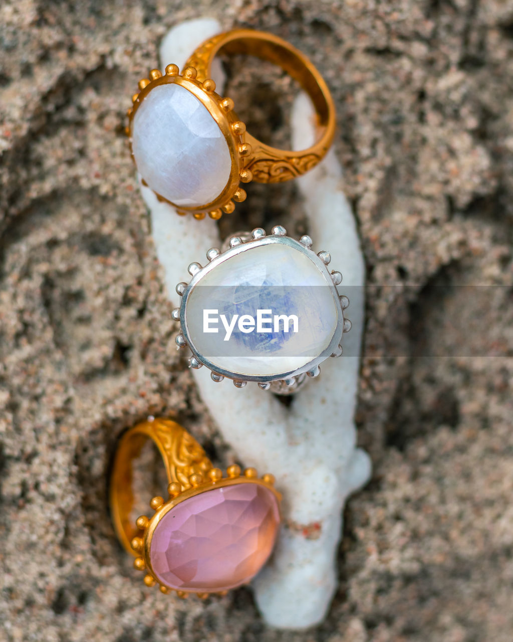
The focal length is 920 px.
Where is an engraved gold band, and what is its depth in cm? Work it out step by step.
Pixel: (300, 72)
Opposite edges: (238, 29), (309, 169)
Size in pixels = sqrt((309 - 238)^2 + (169 - 29)^2) = 157 px
Real size: about 2.1 cm
Distance = focal length * real size / size in pixels = 920 * 2.1 / 157 = 12.3 cm
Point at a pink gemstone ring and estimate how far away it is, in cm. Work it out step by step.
Pixel: (194, 516)
Opposite edges: (120, 443), (254, 575)
Size in pixels = sqrt((254 - 120)^2 + (575 - 443)^2) = 188 px
Real size: about 2.4 cm
Distance = focal length * real size / size in pixels = 920 * 2.4 / 188 = 11.7 cm
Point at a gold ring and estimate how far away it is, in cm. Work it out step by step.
Pixel: (213, 131)
Opposite edges: (138, 167), (322, 79)
Size in pixels = sqrt((322 - 138)^2 + (167 - 79)^2) = 204 px
Real size: about 2.5 cm
Distance = focal length * real size / size in pixels = 920 * 2.5 / 204 = 11.3 cm
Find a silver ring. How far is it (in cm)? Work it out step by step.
Pixel: (263, 311)
Opposite edges: (174, 319), (347, 304)
Size in pixels = sqrt((347 - 174)^2 + (319 - 304)^2) = 174 px
Real size: about 2.0 cm
Distance = focal length * real size / size in pixels = 920 * 2.0 / 174 = 10.6 cm
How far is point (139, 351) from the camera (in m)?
0.125
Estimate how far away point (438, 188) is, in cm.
13.2
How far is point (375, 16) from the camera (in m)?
0.129
